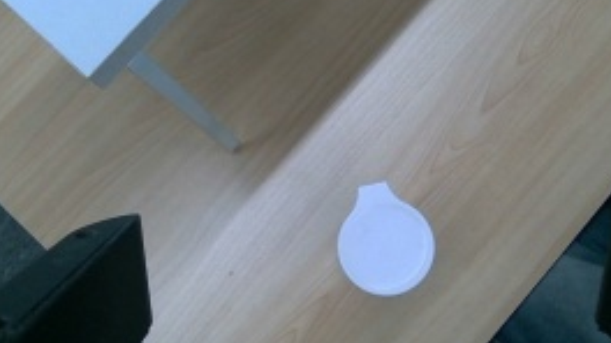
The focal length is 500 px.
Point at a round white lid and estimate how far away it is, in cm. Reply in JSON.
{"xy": [385, 242], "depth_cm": 32.8}
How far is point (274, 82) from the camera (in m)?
0.467
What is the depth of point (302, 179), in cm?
45.7
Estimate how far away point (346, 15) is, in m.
0.472
